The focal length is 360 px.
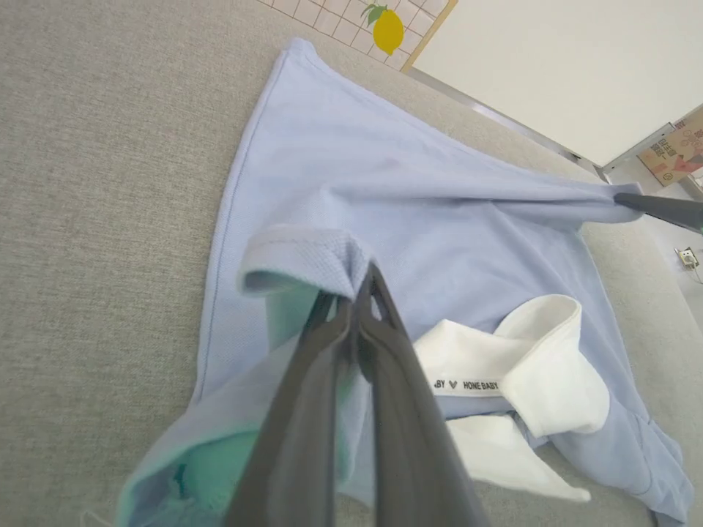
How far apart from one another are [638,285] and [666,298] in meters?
0.098

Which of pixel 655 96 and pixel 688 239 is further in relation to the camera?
pixel 688 239

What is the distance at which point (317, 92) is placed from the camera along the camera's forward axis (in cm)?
28.0

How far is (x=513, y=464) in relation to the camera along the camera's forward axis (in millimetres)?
169

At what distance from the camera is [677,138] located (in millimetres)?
2247

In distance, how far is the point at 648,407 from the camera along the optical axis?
34.2 centimetres

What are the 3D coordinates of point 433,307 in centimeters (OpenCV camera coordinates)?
(5.2, 2.8, 23.1)

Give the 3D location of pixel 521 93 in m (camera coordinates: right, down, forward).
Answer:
(0.593, -0.594, 1.228)

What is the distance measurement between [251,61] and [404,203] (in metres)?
0.160

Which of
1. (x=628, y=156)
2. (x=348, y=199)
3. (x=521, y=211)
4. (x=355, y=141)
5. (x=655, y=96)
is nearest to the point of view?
(x=348, y=199)

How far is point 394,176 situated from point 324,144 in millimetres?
56

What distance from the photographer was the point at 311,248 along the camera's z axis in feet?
0.280

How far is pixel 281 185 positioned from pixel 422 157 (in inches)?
5.60

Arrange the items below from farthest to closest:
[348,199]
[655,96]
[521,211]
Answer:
[655,96] → [521,211] → [348,199]

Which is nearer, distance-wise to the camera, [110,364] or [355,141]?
[110,364]

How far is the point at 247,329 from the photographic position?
177 millimetres

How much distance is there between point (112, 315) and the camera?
152 millimetres

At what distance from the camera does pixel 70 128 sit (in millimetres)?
173

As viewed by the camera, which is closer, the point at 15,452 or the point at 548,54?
the point at 15,452

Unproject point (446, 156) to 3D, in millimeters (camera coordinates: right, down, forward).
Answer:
(86, -98, 323)

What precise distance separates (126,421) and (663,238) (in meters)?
2.542

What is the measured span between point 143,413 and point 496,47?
4.236ft

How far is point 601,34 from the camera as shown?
1.059 metres
